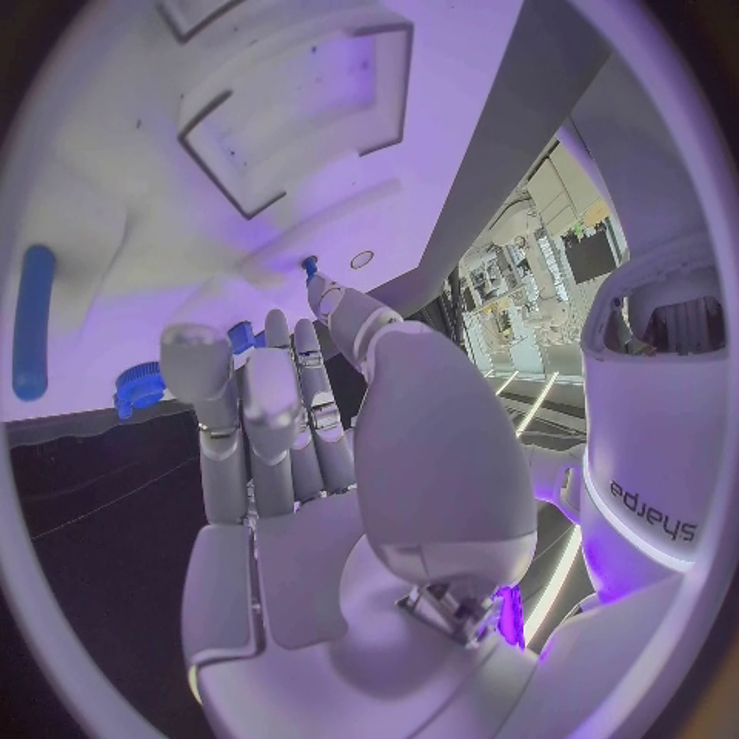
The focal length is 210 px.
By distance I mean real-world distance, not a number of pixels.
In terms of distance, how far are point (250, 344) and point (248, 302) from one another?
31 mm

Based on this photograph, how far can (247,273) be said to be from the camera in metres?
0.12

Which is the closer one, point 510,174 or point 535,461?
point 510,174

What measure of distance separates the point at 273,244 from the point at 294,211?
0.02 meters

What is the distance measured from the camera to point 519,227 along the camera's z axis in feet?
6.44

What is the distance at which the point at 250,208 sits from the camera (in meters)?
0.06

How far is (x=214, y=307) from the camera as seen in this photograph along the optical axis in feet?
0.42

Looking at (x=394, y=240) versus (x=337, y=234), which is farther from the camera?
(x=394, y=240)

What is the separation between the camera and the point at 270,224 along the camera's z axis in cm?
9.5

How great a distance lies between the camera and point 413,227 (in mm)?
170

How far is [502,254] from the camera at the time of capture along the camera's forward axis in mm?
2773

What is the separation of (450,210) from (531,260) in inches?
128.38

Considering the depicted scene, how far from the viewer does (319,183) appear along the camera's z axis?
3.43 inches

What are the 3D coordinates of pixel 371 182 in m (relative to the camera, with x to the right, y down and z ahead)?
(0.005, -0.086, 0.101)

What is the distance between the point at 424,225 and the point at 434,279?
0.23 m

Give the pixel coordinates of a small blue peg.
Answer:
[311,270]

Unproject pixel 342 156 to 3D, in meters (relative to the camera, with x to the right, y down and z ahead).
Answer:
(-0.008, -0.064, 0.063)

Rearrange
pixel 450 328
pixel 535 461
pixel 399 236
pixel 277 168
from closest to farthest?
pixel 277 168 → pixel 399 236 → pixel 535 461 → pixel 450 328
